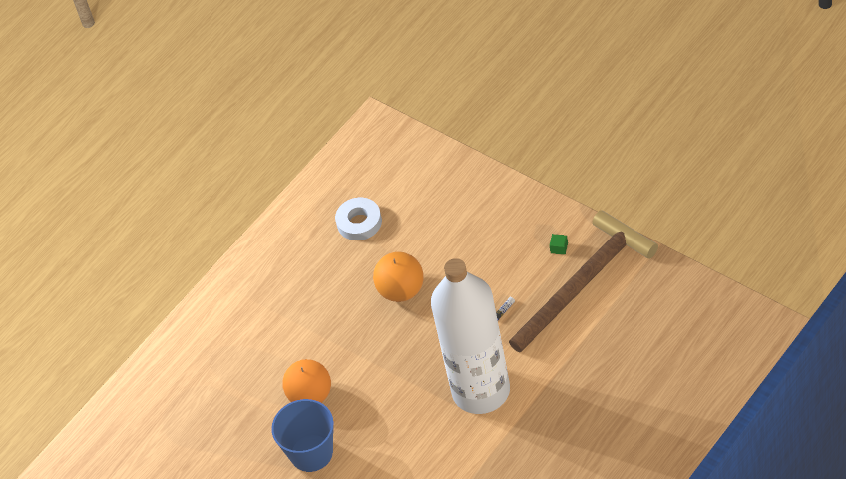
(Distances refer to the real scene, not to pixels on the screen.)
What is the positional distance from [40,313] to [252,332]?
3.968 feet

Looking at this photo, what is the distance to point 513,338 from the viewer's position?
3.470 meters

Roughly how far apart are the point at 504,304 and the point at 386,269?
187mm

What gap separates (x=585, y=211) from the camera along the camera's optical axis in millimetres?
3625

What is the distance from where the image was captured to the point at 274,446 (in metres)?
3.442

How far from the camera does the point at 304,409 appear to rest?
11.164 ft

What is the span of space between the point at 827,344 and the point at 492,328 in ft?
1.540

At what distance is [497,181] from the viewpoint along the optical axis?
3.684 m

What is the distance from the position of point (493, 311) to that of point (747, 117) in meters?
1.594

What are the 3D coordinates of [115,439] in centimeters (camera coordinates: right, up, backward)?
(-46.4, -30.1, -348.8)

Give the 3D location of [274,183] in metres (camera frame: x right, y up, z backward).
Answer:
(-0.306, 0.117, -4.789)

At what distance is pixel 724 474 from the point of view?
3.099 m

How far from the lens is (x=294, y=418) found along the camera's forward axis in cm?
341.0

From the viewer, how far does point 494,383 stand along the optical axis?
11.083 ft

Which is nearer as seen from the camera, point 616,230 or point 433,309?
point 433,309

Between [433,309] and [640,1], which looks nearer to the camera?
[433,309]

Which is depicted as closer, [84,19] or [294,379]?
[294,379]

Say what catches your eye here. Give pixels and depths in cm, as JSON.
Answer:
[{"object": "bottle", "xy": [470, 340], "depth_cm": 327.4}, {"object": "hammer", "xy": [586, 274], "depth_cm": 352.2}]
